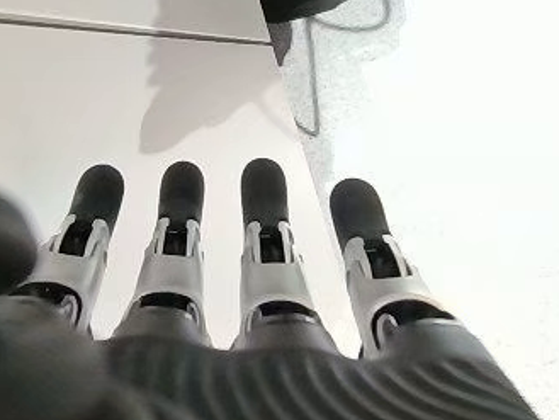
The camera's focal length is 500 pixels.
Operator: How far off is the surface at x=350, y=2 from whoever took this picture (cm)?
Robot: 55.9
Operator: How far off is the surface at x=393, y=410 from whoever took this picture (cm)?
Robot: 6.9
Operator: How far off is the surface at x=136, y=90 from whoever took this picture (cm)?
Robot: 22.5
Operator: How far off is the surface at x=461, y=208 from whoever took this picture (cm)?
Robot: 59.0
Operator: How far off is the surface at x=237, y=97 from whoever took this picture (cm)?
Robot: 35.9
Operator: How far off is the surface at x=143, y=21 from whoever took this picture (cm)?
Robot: 24.6
